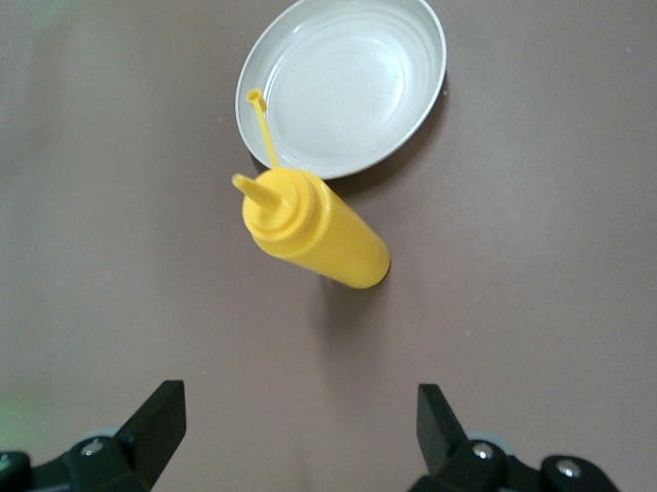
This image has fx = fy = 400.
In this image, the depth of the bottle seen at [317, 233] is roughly 19.9 cm.
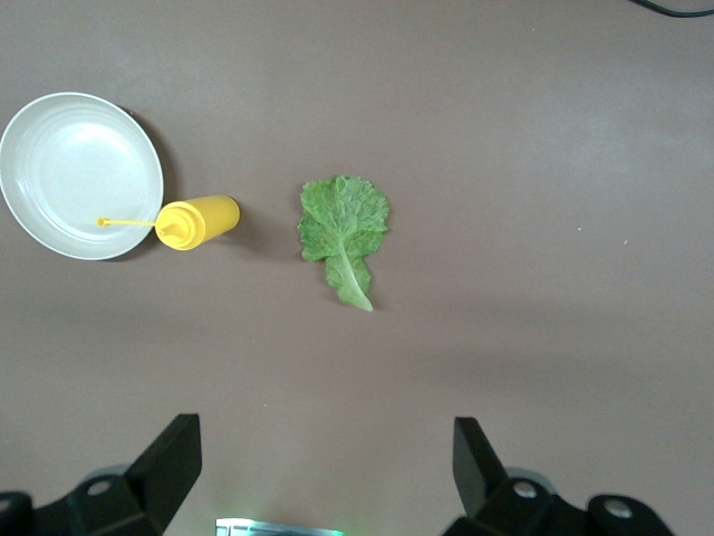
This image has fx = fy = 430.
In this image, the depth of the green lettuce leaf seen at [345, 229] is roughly 53.8 cm.
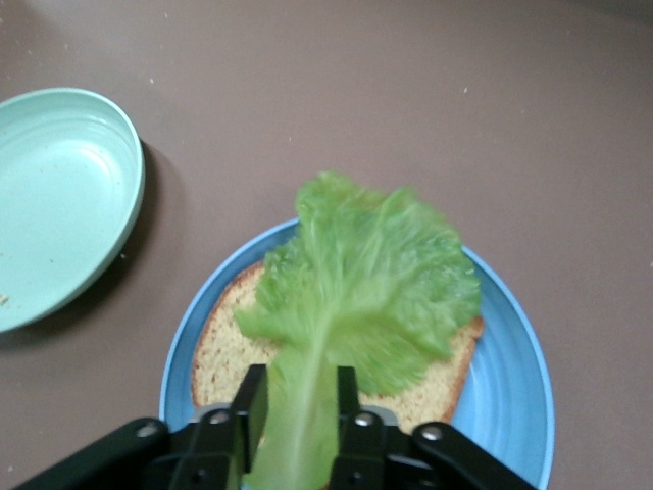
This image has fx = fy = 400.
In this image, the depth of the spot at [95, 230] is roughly 27.6 cm.
